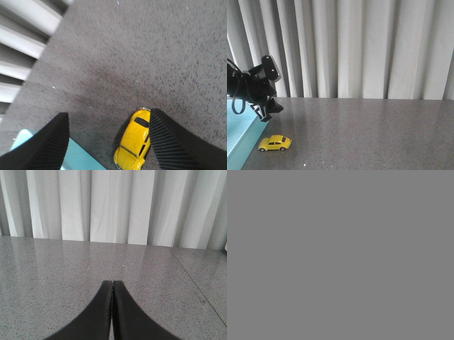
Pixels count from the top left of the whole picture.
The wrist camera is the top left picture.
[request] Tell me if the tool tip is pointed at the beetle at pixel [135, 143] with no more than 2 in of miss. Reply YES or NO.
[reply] NO
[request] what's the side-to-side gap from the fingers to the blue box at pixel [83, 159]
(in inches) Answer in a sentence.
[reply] Compared with the fingertips, the blue box at pixel [83, 159] sits off to the side by 2.0 in to the left.
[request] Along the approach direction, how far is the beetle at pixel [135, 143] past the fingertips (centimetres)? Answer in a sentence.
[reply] The beetle at pixel [135, 143] lies ahead of the gripper tips, along the gripper axis, by 12.9 cm.
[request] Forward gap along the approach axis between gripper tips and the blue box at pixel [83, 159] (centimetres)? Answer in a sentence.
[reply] To be level with the blue box at pixel [83, 159], the gripper must still advance 14.8 cm.
